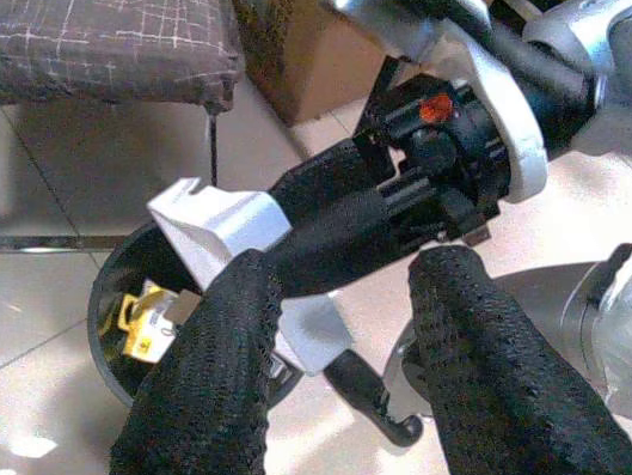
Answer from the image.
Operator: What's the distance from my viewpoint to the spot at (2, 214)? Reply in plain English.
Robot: Estimated at 76.8 centimetres.
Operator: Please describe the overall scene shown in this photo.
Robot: The photo looks down on a pale tiled floor, with a black and white robotic arm reaching across the centre and dark textured fingers at the lower edge. A round black container holding yellow and white packaging stands on the left, and a shiny metallic container stands on the right. A seat with a dark checked cushion and a brown cardboard box are visible towards the top.
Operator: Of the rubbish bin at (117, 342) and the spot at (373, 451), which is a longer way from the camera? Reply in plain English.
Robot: The spot at (373, 451), by depth.
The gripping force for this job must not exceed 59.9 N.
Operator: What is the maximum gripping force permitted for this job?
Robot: 59.9 N
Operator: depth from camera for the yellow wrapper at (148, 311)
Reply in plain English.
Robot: Maybe 58.6 centimetres.
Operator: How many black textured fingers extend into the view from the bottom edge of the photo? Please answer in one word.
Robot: Two
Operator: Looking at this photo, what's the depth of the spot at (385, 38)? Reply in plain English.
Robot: It's roughly 13.6 centimetres from the lens.
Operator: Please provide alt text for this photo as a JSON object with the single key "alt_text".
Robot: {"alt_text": "A robotic arm with black and white parts above a tiled floor, near a round black container and a patterned cushioned seat."}
